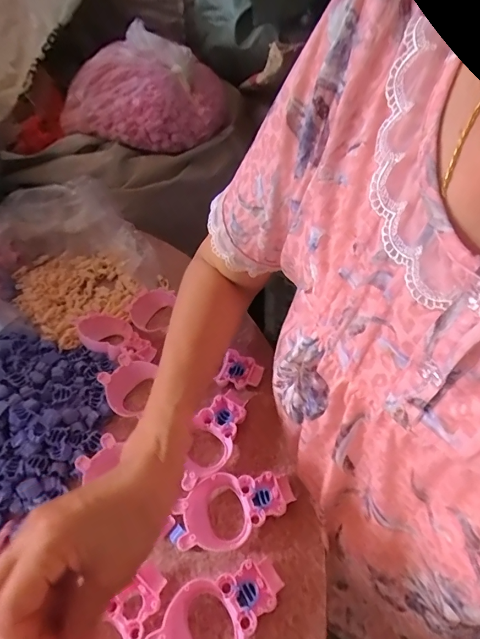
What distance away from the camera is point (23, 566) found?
0.203m

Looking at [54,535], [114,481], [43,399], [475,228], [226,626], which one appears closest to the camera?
[475,228]

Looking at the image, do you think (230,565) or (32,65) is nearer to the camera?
(230,565)

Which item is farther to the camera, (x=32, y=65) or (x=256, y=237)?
(x=32, y=65)

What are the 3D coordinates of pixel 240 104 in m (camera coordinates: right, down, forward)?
(0.001, -0.449, 0.813)

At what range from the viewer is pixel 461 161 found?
0.161m

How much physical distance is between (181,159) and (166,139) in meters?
0.039

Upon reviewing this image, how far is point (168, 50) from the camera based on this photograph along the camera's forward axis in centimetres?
72.8

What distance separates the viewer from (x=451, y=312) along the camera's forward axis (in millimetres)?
171

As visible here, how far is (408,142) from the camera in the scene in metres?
0.181

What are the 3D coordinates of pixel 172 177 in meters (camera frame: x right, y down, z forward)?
(-0.121, -0.252, 0.694)

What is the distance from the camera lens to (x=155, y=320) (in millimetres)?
499

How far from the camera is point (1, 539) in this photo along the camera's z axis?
0.333m

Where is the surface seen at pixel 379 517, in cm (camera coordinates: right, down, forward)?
(9.8, 14.0, 27.5)

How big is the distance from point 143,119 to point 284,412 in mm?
571

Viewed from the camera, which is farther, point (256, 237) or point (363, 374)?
point (256, 237)

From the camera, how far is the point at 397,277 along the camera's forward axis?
19.2 centimetres

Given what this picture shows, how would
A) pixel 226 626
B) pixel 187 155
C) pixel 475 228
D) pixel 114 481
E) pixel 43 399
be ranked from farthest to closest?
pixel 187 155 > pixel 43 399 > pixel 226 626 > pixel 114 481 > pixel 475 228

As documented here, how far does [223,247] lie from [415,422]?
0.709 feet

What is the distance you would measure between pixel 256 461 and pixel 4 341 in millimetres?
312

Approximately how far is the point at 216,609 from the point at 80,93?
83.0 centimetres

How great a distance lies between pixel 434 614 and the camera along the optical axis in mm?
277

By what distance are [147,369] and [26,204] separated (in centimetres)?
27.7
